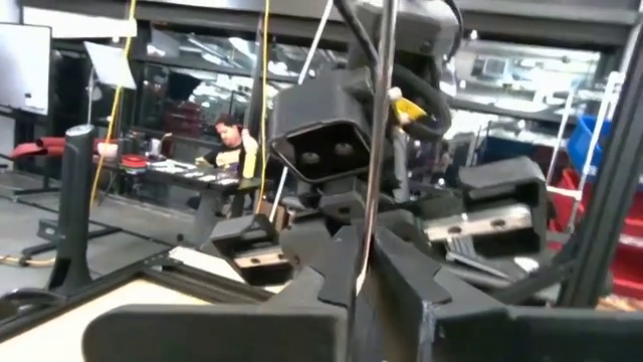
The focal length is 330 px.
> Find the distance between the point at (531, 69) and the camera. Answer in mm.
2890 millimeters or so.
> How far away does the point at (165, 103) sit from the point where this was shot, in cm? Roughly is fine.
I'd say 352 centimeters.
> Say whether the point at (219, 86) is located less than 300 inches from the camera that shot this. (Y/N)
Y
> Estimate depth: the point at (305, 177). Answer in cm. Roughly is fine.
Its depth is about 18 centimeters.
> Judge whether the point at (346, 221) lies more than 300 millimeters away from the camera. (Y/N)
N
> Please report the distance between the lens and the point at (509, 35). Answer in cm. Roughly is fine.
Maybe 274 centimeters.
